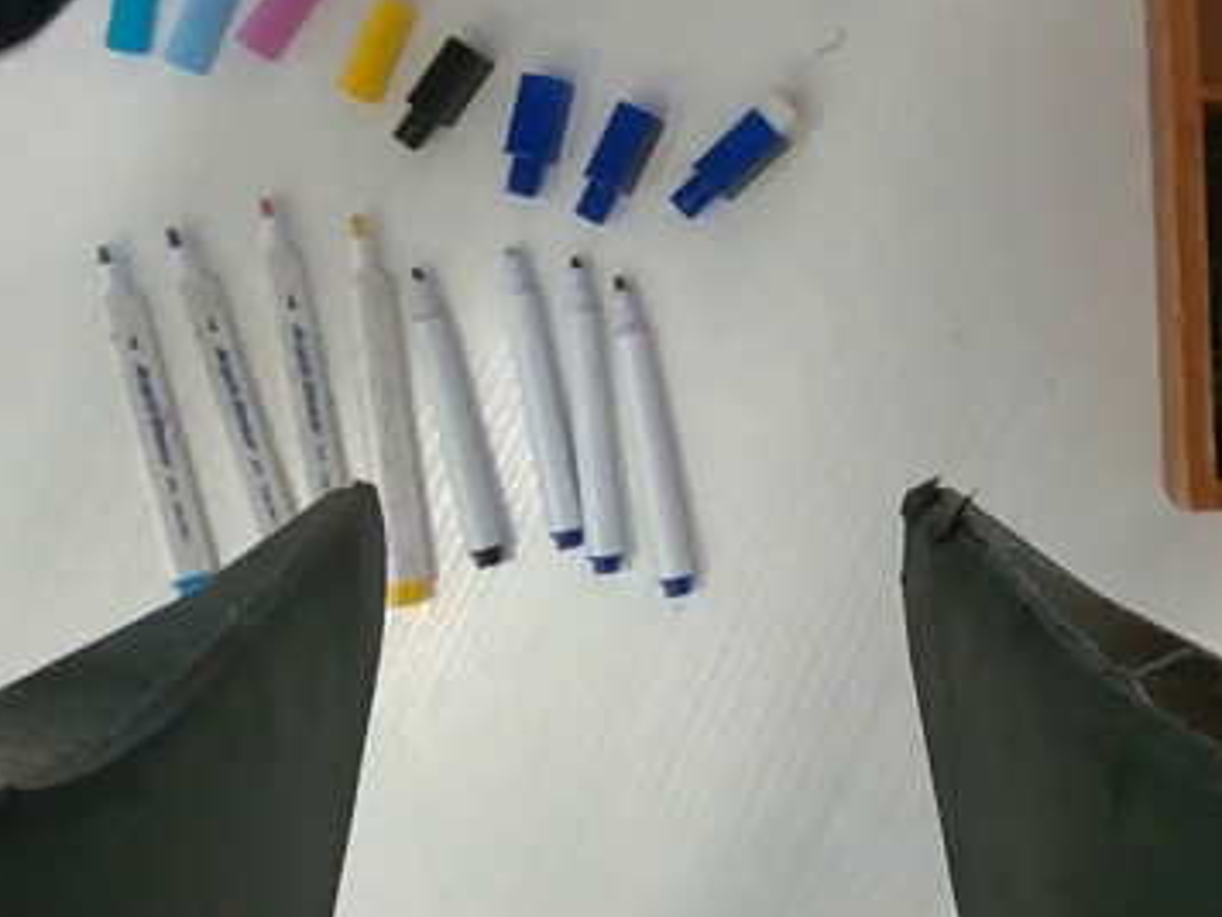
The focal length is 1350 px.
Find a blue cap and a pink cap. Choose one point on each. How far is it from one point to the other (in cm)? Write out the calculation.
Blue cap: at (547, 94), depth ≈ 36.7 cm
Pink cap: at (283, 8), depth ≈ 39.3 cm
Offset across the image ≈ 8.6 cm
Depth offset = 39.3 − 36.7 = 2.6 cm
Straight-line distance = √(offset across the image² + depth offset²) = √(8.6² + 2.6²) = 9.0 cm
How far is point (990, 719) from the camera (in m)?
0.112
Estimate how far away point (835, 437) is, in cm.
35.2
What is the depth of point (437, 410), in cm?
37.5
